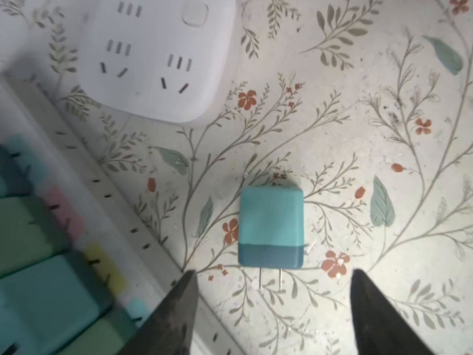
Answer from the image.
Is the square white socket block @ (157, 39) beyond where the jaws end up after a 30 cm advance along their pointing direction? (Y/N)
N

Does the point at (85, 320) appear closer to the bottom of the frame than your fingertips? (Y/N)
Y

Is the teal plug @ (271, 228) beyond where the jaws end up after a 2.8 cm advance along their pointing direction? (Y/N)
Y

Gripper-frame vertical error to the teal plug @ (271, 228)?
2.3 cm down

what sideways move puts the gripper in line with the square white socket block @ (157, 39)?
7.3 cm left

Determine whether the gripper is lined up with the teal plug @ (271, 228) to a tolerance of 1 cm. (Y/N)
N

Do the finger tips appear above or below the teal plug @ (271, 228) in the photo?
below

